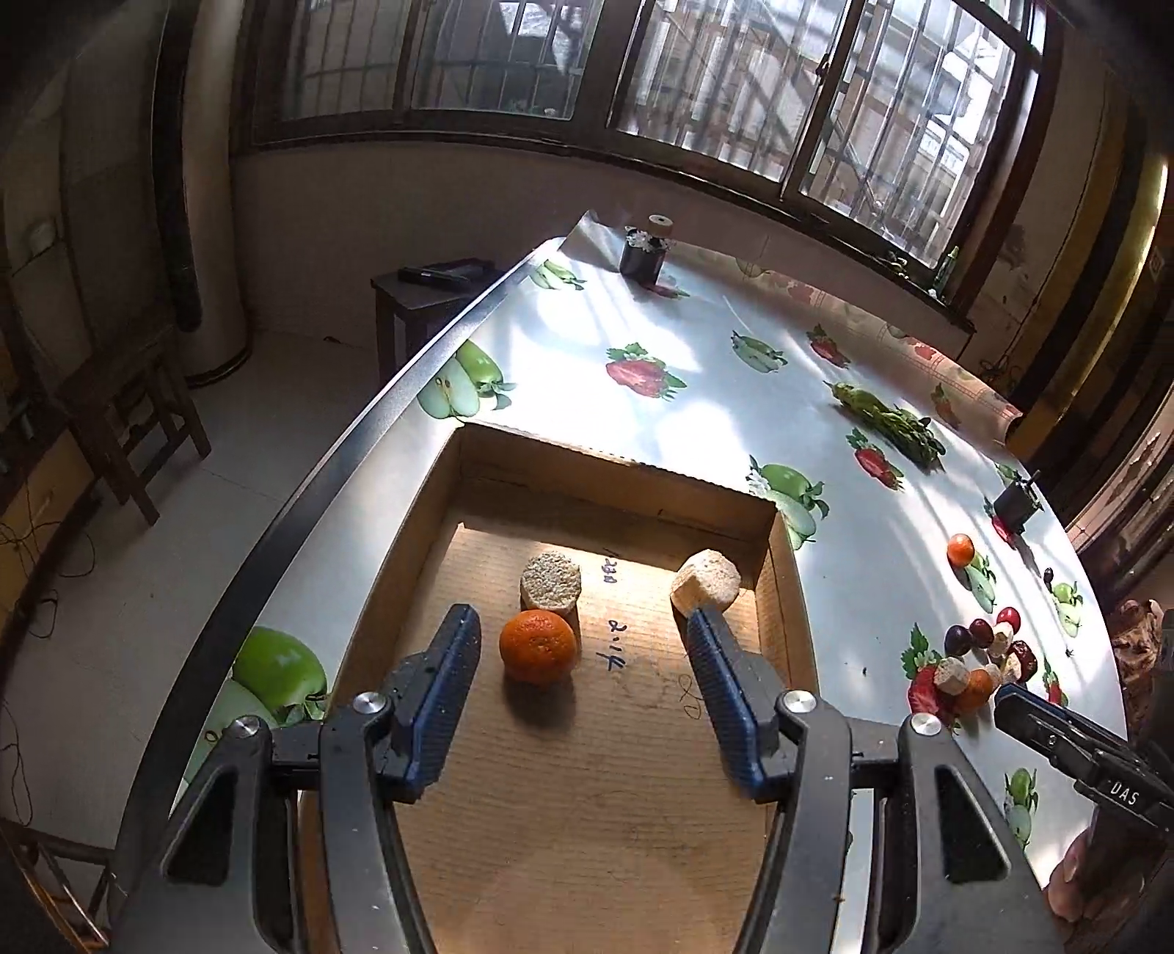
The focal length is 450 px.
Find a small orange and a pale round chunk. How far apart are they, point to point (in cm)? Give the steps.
Small orange: pixel (540, 647), depth ≈ 18.6 cm
Pale round chunk: pixel (706, 577), depth ≈ 22.6 cm
Offset across the image ≈ 8.6 cm
Depth offset = 22.6 - 18.6 = 4.0 cm
Total distance = √(offset across the image² + depth offset²) = √(8.6² + 4.0²) = 9.5 cm
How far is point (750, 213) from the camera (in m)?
1.009
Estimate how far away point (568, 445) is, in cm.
26.1
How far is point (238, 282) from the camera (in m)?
1.328
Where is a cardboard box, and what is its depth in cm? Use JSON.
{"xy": [585, 816], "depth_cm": 16.0}
